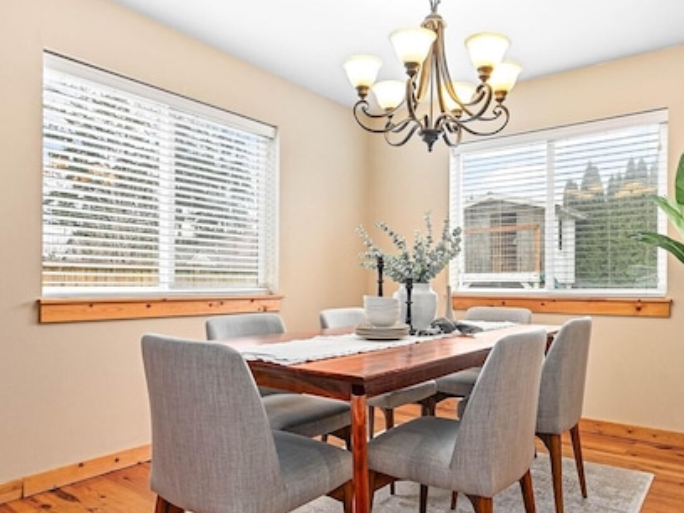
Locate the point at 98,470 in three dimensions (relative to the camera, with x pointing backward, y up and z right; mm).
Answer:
(-2826, -1117, -1264)

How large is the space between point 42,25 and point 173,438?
2.23m

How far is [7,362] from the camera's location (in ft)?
8.28

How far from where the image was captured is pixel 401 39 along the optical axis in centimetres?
208

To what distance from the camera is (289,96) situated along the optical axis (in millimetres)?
3997

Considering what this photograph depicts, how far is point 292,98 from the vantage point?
402 centimetres

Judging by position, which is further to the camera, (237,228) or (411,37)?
(237,228)

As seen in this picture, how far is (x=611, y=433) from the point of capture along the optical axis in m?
3.38

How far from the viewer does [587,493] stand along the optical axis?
8.00 ft

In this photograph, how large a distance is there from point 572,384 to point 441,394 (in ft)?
3.00

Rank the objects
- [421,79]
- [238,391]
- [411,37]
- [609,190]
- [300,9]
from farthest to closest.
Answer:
[609,190], [300,9], [421,79], [411,37], [238,391]

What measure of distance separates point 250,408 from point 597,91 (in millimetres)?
3288

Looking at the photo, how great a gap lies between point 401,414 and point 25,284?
2.65m

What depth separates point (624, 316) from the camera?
3345 mm

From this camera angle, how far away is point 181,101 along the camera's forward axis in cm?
332

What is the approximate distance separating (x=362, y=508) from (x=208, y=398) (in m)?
0.51

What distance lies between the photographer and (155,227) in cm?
320

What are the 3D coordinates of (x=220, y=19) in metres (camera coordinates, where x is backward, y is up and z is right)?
(-3.12, 1.32, -0.67)

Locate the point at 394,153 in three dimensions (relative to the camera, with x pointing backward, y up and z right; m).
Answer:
(-4.53, 0.86, 0.45)

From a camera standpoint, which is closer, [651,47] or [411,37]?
[411,37]

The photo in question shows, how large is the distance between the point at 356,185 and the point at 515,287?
1581 mm

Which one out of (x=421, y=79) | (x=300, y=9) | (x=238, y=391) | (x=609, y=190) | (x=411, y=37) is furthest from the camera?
(x=609, y=190)

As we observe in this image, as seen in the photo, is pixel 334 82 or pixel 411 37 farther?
pixel 334 82
